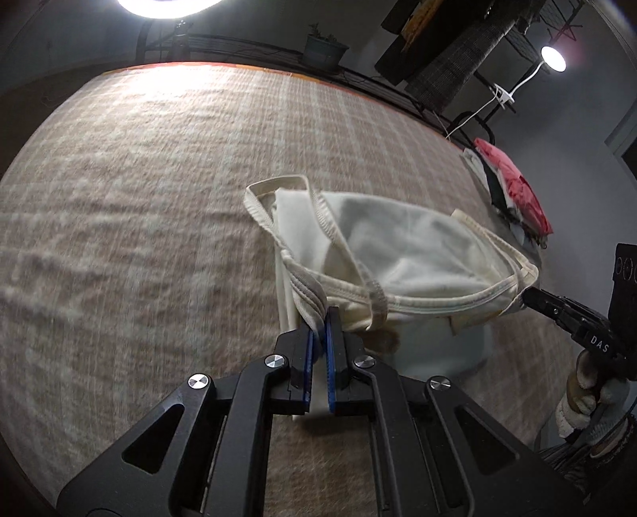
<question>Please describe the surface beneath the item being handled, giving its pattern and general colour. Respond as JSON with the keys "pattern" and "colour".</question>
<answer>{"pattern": "plaid", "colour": "beige"}</answer>
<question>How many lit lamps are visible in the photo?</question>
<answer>Two lamps</answer>
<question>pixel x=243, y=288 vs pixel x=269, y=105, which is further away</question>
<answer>Pixel x=269, y=105.</answer>
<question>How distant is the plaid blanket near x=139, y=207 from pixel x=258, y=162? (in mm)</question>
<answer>118 mm.</answer>
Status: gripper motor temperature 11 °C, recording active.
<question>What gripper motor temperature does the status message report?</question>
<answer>The status message reports a gripper motor temperature of 11 °C.</answer>
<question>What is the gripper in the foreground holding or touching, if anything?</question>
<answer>A white fabric item with straps</answer>
